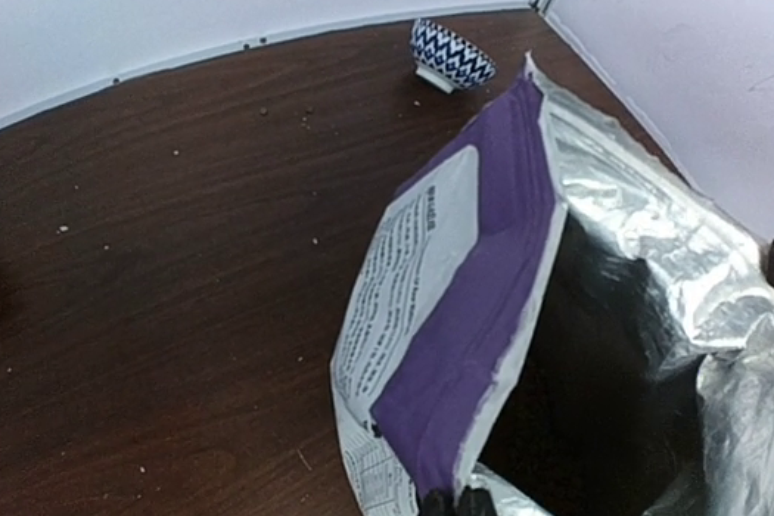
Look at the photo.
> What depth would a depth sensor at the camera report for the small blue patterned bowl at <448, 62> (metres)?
0.523 m
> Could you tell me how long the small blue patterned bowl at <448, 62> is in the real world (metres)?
0.097 m
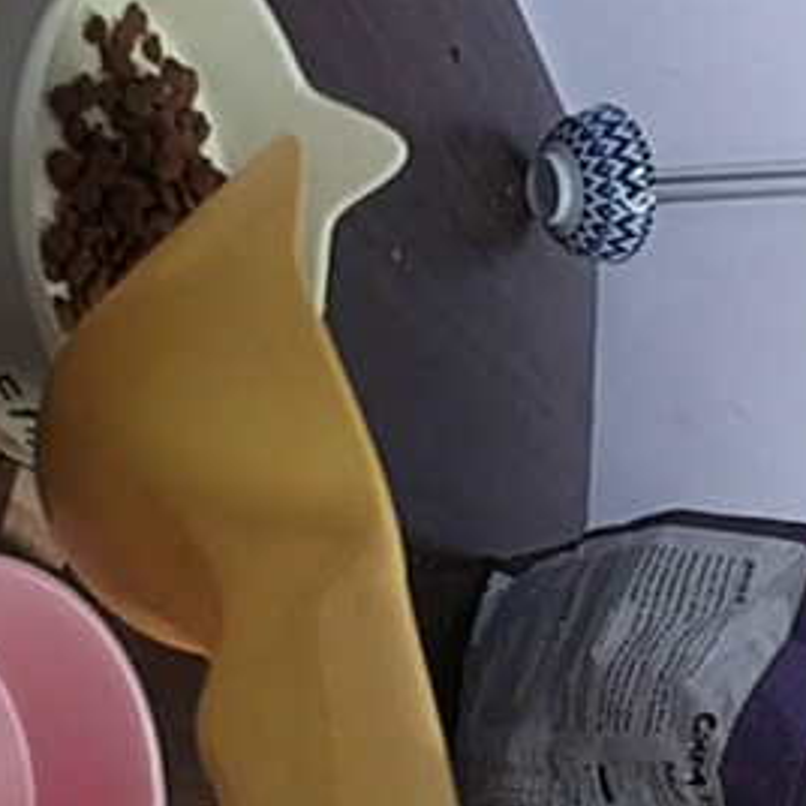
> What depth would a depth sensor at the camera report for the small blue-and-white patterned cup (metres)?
0.672 m
